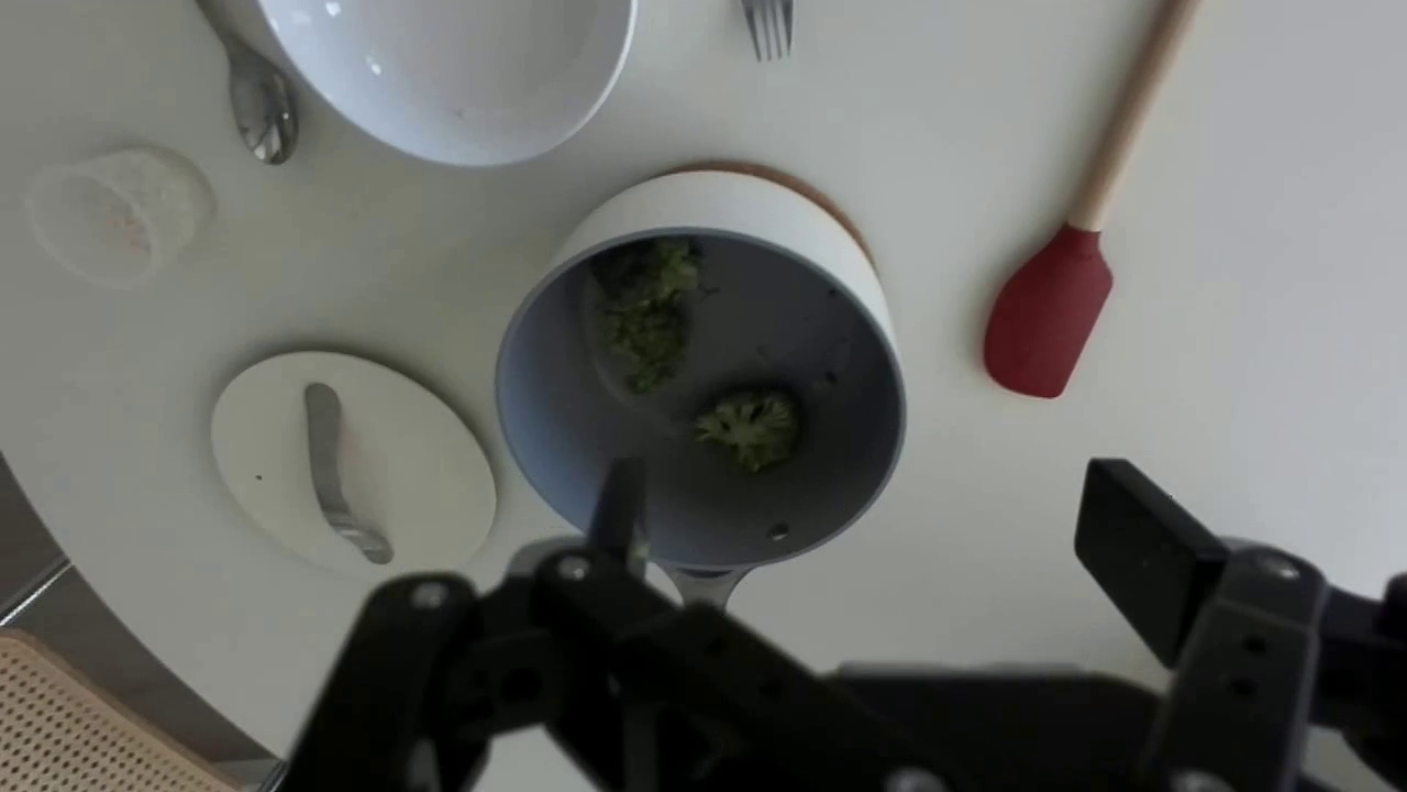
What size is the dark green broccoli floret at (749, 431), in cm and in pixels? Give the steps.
Physical size ≈ 6.4 cm
Edge pixels: (697, 431), (800, 431)
Size in pixels = 800 - 697 = 103 px
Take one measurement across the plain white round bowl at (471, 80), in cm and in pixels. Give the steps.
Physical size ≈ 14.7 cm
Edge pixels: (311, 83), (613, 83)
Size in pixels = 613 - 311 = 302 px
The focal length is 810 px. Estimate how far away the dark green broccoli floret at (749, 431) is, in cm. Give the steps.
Depth = focal length * physical size / size in pixels = 810 * 6.4 / 103 = 50.3 cm
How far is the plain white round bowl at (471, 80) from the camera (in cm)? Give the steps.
Depth = focal length * physical size / size in pixels = 810 * 14.7 / 302 = 39.4 cm
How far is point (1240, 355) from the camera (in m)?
0.484
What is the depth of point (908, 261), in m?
0.468
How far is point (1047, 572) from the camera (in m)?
0.586
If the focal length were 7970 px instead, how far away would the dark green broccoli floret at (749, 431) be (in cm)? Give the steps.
Depth = focal length * physical size / size in pixels = 7970 * 6.4 / 103 = 495.2 cm
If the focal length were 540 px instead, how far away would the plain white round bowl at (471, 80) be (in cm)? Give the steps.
Depth = focal length * physical size / size in pixels = 540 * 14.7 / 302 = 26.3 cm
